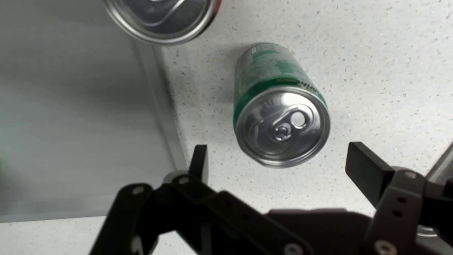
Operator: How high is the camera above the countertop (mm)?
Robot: 230mm
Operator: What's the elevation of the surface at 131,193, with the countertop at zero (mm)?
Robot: 157mm
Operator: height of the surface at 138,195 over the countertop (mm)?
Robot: 159mm
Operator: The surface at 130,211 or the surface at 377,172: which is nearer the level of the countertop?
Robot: the surface at 377,172
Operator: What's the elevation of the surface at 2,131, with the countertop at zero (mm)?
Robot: 0mm
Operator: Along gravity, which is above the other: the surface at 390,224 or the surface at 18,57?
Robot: the surface at 390,224
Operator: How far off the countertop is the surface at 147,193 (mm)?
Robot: 157mm
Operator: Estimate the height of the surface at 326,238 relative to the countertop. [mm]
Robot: 178mm
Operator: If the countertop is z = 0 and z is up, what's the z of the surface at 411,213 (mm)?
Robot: 172mm
